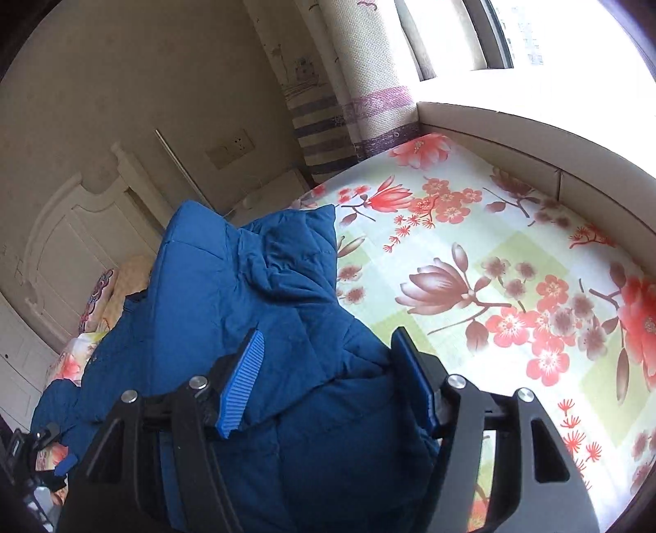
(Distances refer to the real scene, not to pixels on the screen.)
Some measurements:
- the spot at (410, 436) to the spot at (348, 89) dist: 354mm.
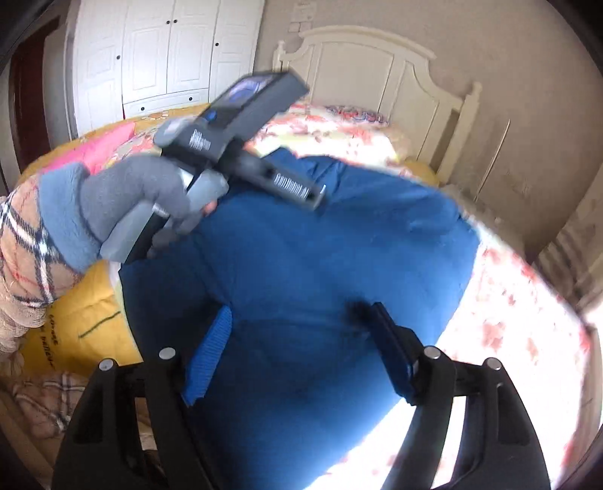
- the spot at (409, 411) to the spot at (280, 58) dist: 2127mm.
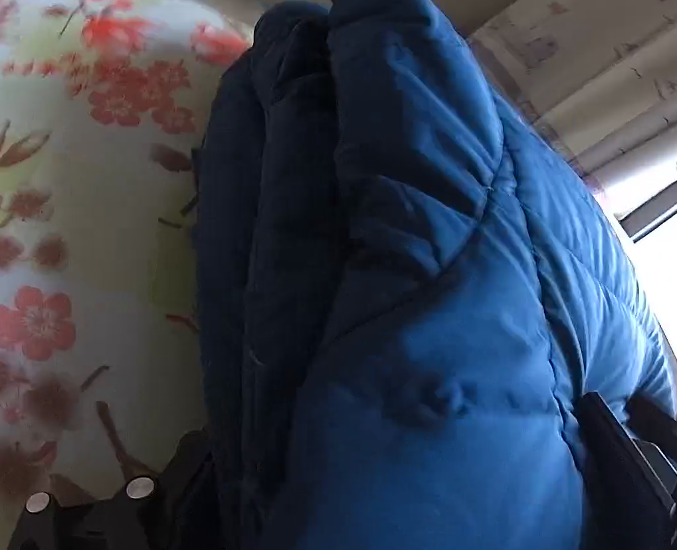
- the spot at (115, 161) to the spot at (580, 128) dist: 714mm.
